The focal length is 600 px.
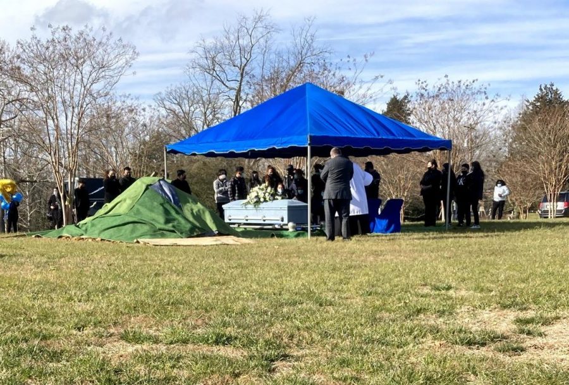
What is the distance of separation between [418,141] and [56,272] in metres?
9.10

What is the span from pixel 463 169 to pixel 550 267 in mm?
8660

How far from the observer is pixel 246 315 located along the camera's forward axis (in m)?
4.64

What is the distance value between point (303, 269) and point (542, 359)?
3868 millimetres

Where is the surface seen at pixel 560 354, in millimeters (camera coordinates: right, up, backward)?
(1666, -977, -3617)

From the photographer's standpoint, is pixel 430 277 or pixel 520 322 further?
pixel 430 277

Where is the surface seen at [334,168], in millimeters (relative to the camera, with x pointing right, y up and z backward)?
(917, 438, -10930)

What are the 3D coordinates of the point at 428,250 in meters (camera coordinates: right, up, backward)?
(2.23, -0.89, -9.30)

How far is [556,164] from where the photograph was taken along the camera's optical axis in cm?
3111

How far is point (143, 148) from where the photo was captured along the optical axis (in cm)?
3509

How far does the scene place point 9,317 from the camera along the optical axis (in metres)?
4.54

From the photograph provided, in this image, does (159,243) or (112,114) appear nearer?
(159,243)

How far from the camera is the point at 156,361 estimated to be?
3420 millimetres

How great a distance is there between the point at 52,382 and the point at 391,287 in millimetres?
3523

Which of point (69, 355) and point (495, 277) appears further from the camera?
point (495, 277)

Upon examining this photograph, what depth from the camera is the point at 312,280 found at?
6.28m

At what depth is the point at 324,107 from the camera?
13.9 metres

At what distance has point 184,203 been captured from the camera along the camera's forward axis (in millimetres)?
13133

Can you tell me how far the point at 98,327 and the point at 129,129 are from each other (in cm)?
3072

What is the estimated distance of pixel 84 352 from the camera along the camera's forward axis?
3.63 metres

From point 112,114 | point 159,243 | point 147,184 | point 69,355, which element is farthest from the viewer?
point 112,114

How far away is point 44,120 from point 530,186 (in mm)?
25194

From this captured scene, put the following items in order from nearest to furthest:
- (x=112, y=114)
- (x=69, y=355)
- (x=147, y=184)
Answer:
1. (x=69, y=355)
2. (x=147, y=184)
3. (x=112, y=114)
